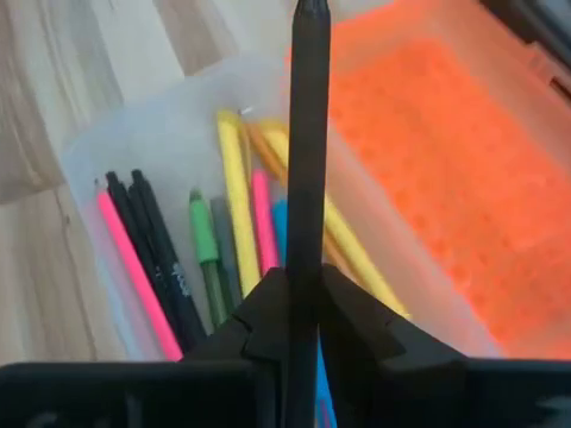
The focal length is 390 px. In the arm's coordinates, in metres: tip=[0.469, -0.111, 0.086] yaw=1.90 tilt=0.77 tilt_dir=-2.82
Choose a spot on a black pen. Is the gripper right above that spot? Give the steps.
Black pen: pixel (309, 142)
Where the gripper would land: (298, 282)
Gap right in the picture ≈ 0.001 m
Gap up in the picture ≈ 0.028 m
Picture right, in the arm's axes = (cos(yaw), sin(yaw)) = (cos(1.90), sin(1.90)) = (-0.323, 0.946)
Picture up, in the arm's axes = (-sin(yaw), cos(yaw)) = (-0.946, -0.323)
Move = gap right × picture right + gap up × picture up = 0.001 × (-0.323, 0.946) + 0.028 × (-0.946, -0.323) = (-0.027, -0.008) m
New position = tip + move = (0.469, -0.111) + (-0.027, -0.008) = (0.442, -0.119) m
Length of the move = √((-0.027)² + (-0.008)²) = 0.028 m
Lined up (within 0.02 m)? 0.028 ≥ 0.02, so no
